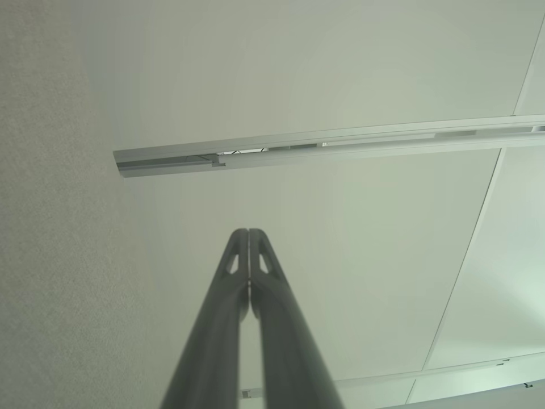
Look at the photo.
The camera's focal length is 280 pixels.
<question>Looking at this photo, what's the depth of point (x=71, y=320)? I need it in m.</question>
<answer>It's about 0.217 m away.</answer>
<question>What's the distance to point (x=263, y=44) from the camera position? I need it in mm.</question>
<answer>Looks like 487 mm.</answer>
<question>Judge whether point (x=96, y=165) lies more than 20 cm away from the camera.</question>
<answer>yes</answer>
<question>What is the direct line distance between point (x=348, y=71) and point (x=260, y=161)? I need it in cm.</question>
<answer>Looks like 24.4 cm.</answer>
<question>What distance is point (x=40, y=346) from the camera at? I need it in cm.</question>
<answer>It's roughly 17.9 cm from the lens.</answer>
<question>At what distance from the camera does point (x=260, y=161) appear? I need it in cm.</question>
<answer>Close to 61.6 cm.</answer>
